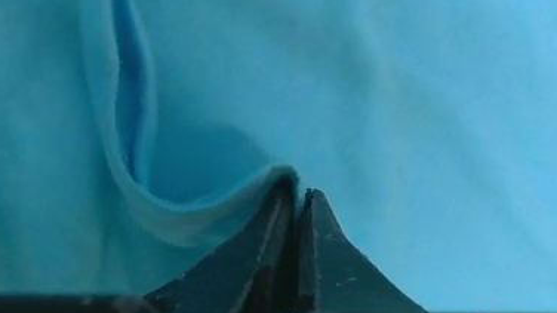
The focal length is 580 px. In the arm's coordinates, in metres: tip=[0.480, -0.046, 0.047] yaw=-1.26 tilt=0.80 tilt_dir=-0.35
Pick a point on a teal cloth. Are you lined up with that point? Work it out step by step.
Teal cloth: at (206, 209)
Spot straight below the gripper: (250, 166)
Gap right in the picture ≈ -0.017 m
Gap up in the picture ≈ -0.007 m
Picture right, in the arm's axes = (cos(yaw), sin(yaw)) = (cos(-1.26), sin(-1.26)) = (0.306, -0.952)
Picture up, in the arm's axes = (-sin(yaw), cos(yaw)) = (0.952, 0.306)
Move = gap right × picture right + gap up × picture up = -0.017 × (0.306, -0.952) + (-0.007) × (0.952, 0.306) = (-0.012, 0.014) m
Target = tip + move = (0.480, -0.046) + (-0.012, 0.014) = (0.468, -0.032) m
Length of the move = √((-0.012)² + 0.014²) = 0.018 m
Lined up (within 0.02 m)? 0.018 < 0.02, so yes
